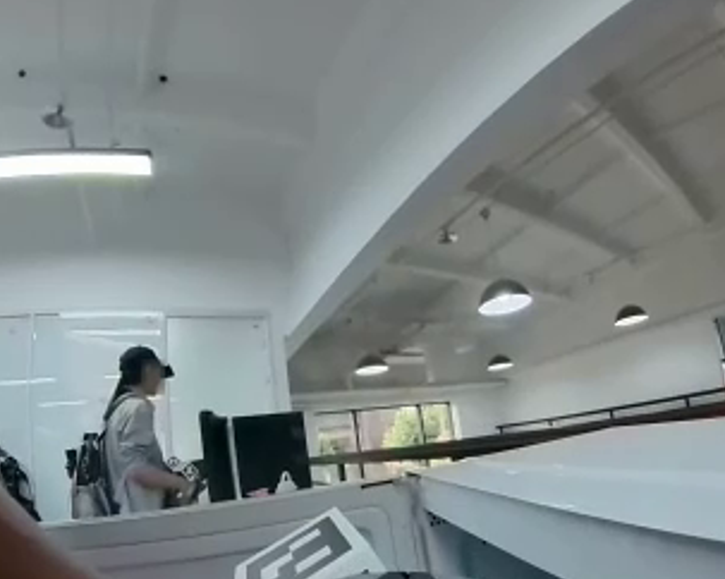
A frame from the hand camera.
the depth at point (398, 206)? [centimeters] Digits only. 192.9
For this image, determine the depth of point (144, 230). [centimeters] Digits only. 334.3
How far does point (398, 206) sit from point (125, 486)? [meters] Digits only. 1.846
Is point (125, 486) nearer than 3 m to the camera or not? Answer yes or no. Yes
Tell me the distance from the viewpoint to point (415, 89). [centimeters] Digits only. 192.8
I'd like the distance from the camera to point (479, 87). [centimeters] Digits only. 147.5
